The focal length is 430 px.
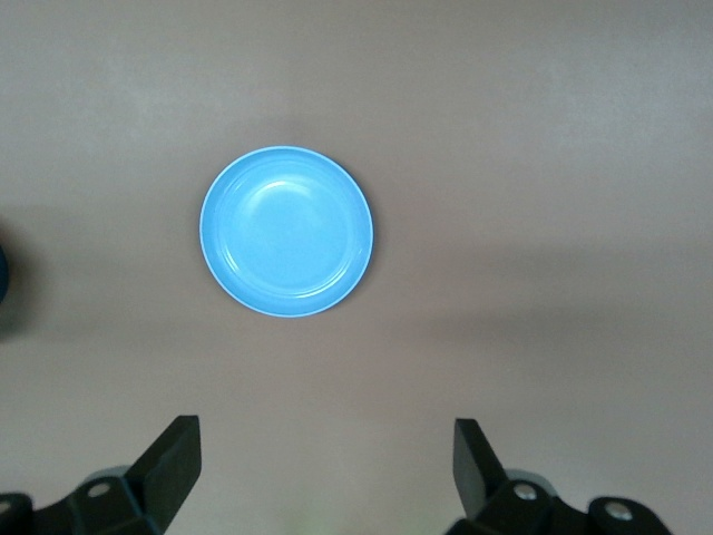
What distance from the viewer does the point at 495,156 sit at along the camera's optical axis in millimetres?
498

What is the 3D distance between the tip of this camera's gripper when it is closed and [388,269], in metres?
0.372

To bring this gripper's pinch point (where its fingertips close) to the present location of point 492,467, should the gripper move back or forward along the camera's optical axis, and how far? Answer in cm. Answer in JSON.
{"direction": "back", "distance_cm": 4.9}

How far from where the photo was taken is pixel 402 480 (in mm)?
601

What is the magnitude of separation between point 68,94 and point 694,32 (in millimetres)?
696

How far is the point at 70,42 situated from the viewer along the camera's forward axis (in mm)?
469

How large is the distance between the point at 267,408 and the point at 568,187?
18.48 inches

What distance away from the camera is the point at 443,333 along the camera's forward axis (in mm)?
549

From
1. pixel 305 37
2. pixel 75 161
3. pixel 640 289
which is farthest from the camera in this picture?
pixel 640 289

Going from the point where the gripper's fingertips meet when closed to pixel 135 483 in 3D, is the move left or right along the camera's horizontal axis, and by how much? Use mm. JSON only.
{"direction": "left", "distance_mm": 48}

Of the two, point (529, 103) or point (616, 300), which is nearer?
point (529, 103)

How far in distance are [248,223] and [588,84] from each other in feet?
1.369

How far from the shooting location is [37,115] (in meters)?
0.486

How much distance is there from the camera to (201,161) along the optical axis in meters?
0.499

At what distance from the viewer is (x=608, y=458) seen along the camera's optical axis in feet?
1.942

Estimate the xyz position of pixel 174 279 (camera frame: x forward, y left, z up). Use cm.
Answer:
(53.2, 22.9, -1.2)

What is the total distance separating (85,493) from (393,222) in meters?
0.440

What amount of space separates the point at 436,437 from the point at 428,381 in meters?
0.085

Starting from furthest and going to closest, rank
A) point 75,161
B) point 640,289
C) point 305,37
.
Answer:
point 640,289 → point 75,161 → point 305,37

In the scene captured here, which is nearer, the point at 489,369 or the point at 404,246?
the point at 404,246

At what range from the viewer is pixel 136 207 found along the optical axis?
1.679 ft

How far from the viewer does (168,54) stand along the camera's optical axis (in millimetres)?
471

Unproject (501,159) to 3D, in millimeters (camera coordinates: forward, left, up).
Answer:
(499, -165, 127)

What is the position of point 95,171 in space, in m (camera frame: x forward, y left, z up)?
(0.501, 0.310, 0.115)

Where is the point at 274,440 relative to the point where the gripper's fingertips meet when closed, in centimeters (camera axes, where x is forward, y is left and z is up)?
(42.3, 10.5, -17.4)

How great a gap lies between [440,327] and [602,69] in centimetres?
34.7
